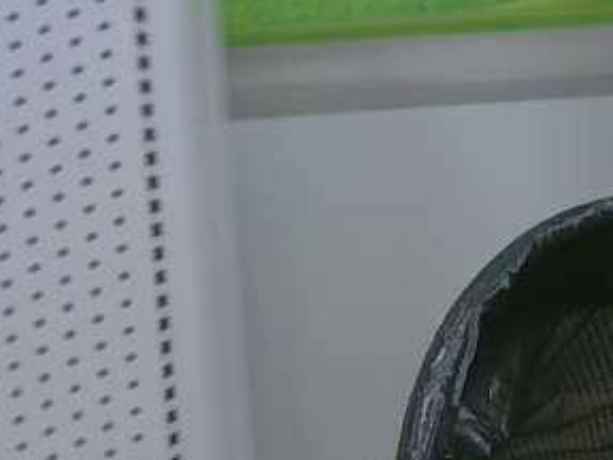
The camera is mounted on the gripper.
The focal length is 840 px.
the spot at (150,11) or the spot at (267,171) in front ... the spot at (150,11)
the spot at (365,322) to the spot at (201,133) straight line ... 0.529 m
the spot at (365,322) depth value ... 1.006 m
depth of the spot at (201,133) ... 0.524 m
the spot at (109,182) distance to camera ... 0.493 m
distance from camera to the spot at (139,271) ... 0.492 m
